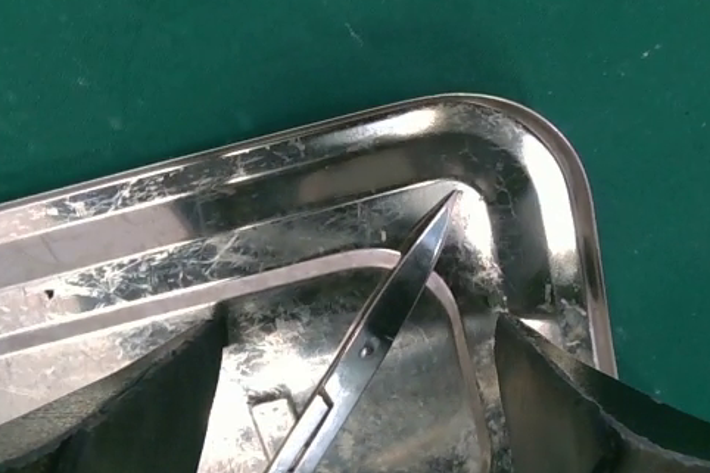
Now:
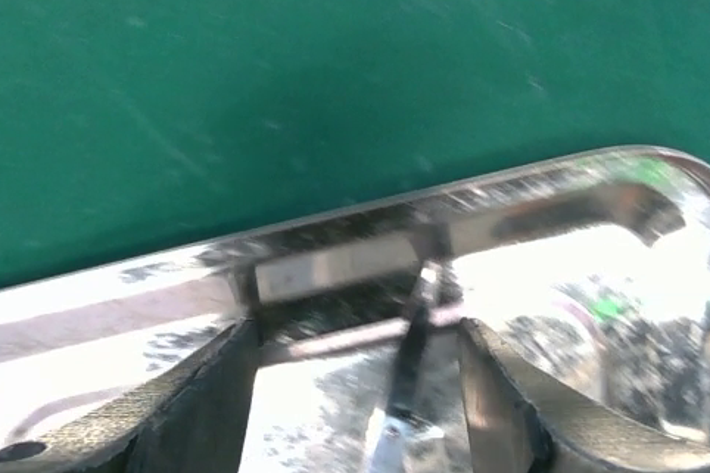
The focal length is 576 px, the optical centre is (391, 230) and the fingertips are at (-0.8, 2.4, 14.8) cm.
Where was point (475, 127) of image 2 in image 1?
[293, 79]
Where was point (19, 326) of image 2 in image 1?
out of view
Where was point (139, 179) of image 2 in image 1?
out of view
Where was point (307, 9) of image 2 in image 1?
out of view
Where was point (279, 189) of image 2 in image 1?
[93, 146]
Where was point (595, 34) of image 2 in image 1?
out of view
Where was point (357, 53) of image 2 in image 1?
[161, 5]
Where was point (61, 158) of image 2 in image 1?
out of view
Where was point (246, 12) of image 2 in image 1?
out of view
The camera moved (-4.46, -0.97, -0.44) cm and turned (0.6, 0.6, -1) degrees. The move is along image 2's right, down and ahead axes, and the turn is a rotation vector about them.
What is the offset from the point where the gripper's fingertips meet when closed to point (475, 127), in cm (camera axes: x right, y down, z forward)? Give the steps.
In image 1: (293, 79)
Lens distortion: small
With the camera's turn undone = (293, 79) rotated by (-0.6, -0.6, 1) degrees = (290, 83)
Parallax in x = 290 - 475 = -185 px
Pixels from centre = 290 - 391 = -101 px
Depth = (focal length * move right - pixels from centre * move ahead) / parallax = (576 * (-4.46) - (-101) * (-0.44)) / (-185) = (-2568.96 - 44.44) / (-185) = -2613.4 / (-185) = 14.1 cm
Right of the camera = (x - centre x) * depth / focal length = (475 - 391) * 14.1 / 576 = 2.1 cm
Down from the camera = (y - centre y) * depth / focal length = (127 - 230) * 14.1 / 576 = -2.5 cm
Offset = (right, down, depth) - fingertips = (2.1, -2.5, 14.1) - (-0.8, 2.4, 14.8) = (2.9, -4.9, -0.7) cm
Between the fingers? no
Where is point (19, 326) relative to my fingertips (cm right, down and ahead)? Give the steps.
In image 1: out of view, so can't triangulate
Depth by eye: about 14.5 cm
Right of the camera: about -9.5 cm
Down from the camera: about 2.5 cm
Offset = (right, down, depth) - fingertips = (-9.5, 2.5, 14.5) - (-0.8, 2.4, 14.8) = (-8.7, 0.1, -0.3) cm
Between the fingers? no
